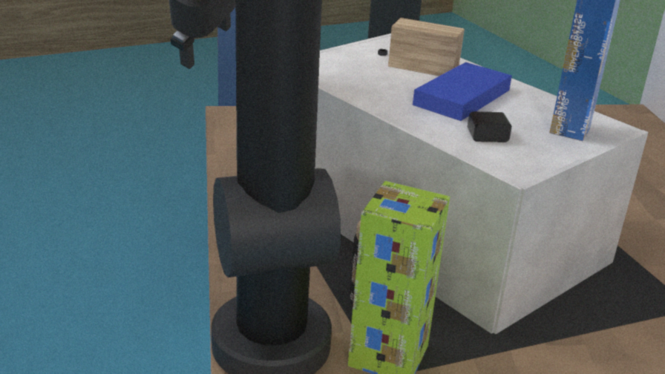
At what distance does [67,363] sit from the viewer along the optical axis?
2.202m

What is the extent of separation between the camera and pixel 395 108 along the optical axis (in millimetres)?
1041

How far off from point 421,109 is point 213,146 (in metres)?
0.440

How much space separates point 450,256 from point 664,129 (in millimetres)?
744

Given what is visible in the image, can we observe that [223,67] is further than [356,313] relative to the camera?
Yes

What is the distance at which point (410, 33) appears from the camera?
1136 mm

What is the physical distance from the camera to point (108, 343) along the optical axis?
2282mm

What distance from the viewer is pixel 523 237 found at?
0.915 meters

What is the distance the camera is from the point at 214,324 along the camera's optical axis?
900 mm

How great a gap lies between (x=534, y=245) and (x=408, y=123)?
211mm

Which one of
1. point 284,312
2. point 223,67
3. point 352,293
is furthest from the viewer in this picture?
point 223,67

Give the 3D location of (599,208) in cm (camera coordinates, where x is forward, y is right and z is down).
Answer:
(101.8, 33.2, 2.6)

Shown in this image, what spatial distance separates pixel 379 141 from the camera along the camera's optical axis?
1023 mm

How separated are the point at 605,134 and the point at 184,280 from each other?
70.12 inches

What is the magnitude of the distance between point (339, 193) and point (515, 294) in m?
0.284

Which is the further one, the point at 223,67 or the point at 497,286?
the point at 223,67

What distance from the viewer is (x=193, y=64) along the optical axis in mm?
1139

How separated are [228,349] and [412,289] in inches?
8.14

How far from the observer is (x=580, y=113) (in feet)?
3.197

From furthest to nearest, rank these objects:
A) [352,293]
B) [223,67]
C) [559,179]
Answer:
1. [223,67]
2. [352,293]
3. [559,179]

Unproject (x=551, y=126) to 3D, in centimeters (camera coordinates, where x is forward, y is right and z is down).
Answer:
(99.8, 26.8, -7.4)

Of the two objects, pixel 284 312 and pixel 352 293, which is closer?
pixel 284 312

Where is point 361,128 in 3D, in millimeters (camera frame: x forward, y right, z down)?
(1042, 37, -74)
